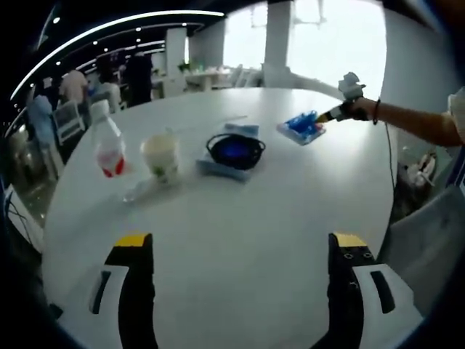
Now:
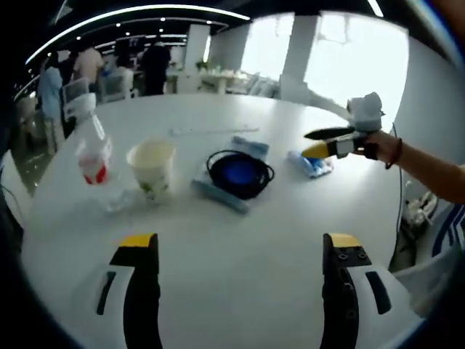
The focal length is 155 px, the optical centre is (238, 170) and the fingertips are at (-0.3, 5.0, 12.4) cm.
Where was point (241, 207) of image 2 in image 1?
[241, 176]
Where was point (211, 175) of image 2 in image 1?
[212, 155]
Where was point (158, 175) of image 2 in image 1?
[169, 158]
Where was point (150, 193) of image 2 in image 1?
[162, 177]
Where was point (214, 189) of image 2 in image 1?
[216, 165]
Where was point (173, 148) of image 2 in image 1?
[178, 136]
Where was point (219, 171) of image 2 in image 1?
[218, 151]
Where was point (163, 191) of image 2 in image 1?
[173, 173]
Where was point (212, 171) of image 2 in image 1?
[212, 151]
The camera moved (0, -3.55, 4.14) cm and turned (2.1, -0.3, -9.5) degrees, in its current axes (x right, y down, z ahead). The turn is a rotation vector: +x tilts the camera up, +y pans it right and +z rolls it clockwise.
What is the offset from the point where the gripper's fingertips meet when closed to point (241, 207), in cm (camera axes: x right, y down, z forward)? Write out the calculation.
Same point in image 1: (241, 176)
Lens distortion: small
With the camera's turn undone = (241, 176) rotated by (-2.1, 0.3, 9.5) degrees = (240, 182)
Disparity in y = 182 - 207 = -25 px
Pixels from centre = 182 - 170 = 12 px
Depth = (focal length × move down - pixels from centre × move ahead) / disparity = (155 × (-3.55) - 12 × 4.14) / (-25) = (-550.25 - 49.68) / (-25) = -599.93 / (-25) = 24.0 cm
Right of the camera = (x - centre x) × depth / focal length = (241 - 238) × 24.0 / 155 = 0.5 cm
Down from the camera = (y - centre y) × depth / focal length = (207 - 170) × 24.0 / 155 = 5.7 cm
Offset = (right, down, depth) - fingertips = (0.5, 5.7, 24.0) - (-0.3, 5.0, 12.4) = (0.8, 0.7, 11.6) cm
Is that point where the fingertips would close? no
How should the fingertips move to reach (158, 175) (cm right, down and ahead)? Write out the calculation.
Same point in image 1: (169, 158)
Lens distortion: too large to triangulate
Depth by eye ≈ 17.8 cm
Right of the camera ≈ -10.2 cm
Down from the camera ≈ 0.6 cm
Offset = (right, down, depth) - fingertips = (-10.2, 0.6, 17.8) - (-0.3, 5.0, 12.4) = (-9.9, -4.4, 5.4) cm
Is that point where the fingertips would close? no
